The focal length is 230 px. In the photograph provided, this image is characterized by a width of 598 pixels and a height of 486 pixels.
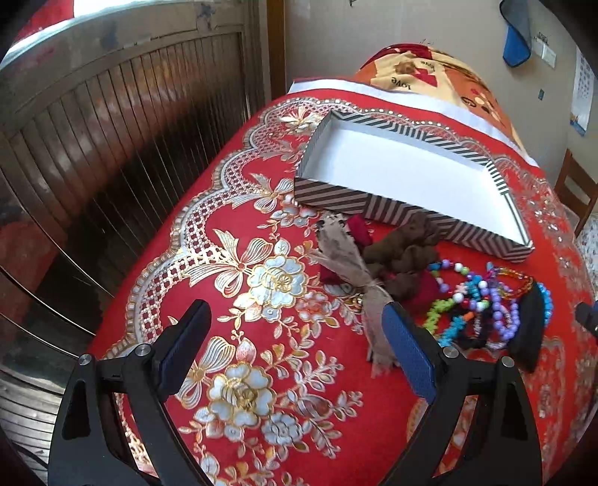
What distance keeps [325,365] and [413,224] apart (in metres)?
0.133

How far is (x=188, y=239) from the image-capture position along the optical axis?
0.230 meters

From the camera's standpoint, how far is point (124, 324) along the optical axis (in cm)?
16.8

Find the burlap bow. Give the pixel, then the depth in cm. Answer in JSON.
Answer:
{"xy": [359, 277], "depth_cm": 16.7}

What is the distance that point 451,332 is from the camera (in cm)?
15.7

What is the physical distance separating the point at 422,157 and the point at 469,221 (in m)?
0.146

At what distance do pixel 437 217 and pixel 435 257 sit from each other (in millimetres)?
64

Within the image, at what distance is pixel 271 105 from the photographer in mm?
430

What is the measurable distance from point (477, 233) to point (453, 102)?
1.343ft

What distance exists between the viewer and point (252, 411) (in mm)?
135

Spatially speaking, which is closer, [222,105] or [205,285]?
[205,285]

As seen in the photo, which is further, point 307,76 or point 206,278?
point 307,76

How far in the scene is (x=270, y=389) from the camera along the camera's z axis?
14.6 cm

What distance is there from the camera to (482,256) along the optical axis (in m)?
0.214

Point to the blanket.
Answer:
(415, 71)

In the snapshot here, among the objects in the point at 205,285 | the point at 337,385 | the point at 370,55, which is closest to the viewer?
the point at 337,385

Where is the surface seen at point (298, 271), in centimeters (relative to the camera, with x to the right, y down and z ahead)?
(0.2, 2.4, 20.7)

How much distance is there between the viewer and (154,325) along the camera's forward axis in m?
0.172

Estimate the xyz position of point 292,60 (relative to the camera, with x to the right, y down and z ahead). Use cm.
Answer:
(-1.2, -66.2, 63.5)
